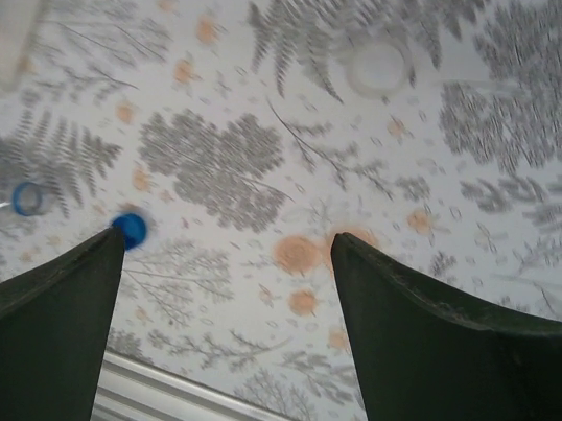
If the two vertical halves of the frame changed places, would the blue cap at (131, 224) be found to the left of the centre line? No
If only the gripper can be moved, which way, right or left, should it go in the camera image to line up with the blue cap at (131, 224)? Left
